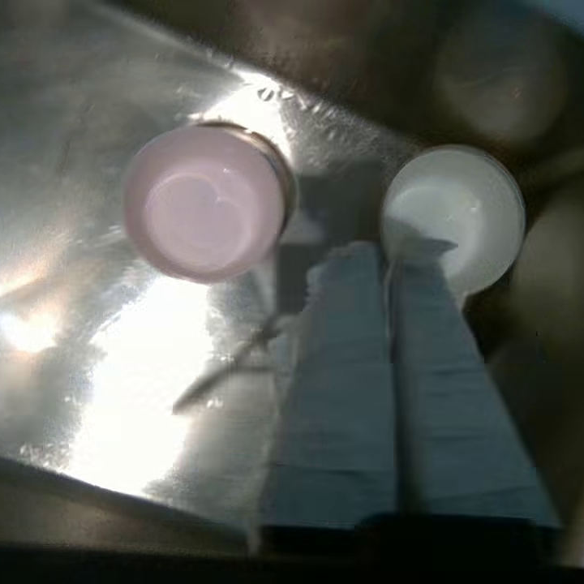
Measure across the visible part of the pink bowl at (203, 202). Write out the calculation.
Actual span ~ 13.5 cm
Endpoints: (122, 202), (294, 202)
Span in pixels = 294 - 122 = 172 px
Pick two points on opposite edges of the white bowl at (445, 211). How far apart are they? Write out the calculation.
Actual span ~ 11.9 cm
Endpoints: (395, 176), (514, 260)
Span in pixels = sqrt((514 - 395)**2 + (260 - 176)**2) = 146 px
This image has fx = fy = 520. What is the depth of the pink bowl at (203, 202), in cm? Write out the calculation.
Depth = focal length * actual span / span in pixels = 520 * 13.5 / 172 = 40.8 cm
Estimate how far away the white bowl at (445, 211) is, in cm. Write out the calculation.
Depth = focal length * actual span / span in pixels = 520 * 11.9 / 146 = 42.4 cm
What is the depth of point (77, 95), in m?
0.398
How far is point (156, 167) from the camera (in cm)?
39.9
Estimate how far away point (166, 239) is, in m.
0.405
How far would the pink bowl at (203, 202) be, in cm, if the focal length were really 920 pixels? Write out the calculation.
Depth = focal length * actual span / span in pixels = 920 * 13.5 / 172 = 72.2 cm
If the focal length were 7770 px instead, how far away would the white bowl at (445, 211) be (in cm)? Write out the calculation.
Depth = focal length * actual span / span in pixels = 7770 * 11.9 / 146 = 633.3 cm
